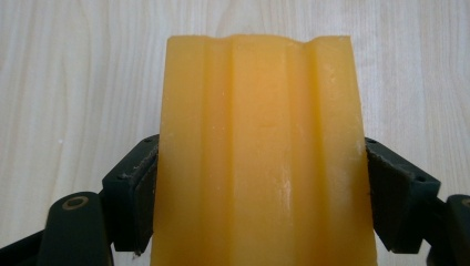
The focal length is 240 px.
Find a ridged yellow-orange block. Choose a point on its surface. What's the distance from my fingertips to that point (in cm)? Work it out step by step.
Where the fingertips would meet: pixel (255, 149), depth ≈ 11.4 cm
Ridged yellow-orange block: pixel (261, 154), depth ≈ 7.4 cm
Forward = object depth - fingertip depth = 7.4 - 11.4 = -4.0 cm
Right of the fingertips ≈ -0.2 cm
Down from the fingertips ≈ -0.1 cm
Distance = sqrt(forward^2 + right^2 + down^2) = sqrt((-4.0)^2 + (-0.2)^2 + (-0.1)^2) = 4.0 cm
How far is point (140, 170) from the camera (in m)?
0.070
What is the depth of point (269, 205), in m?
0.072
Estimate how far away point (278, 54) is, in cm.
8.1
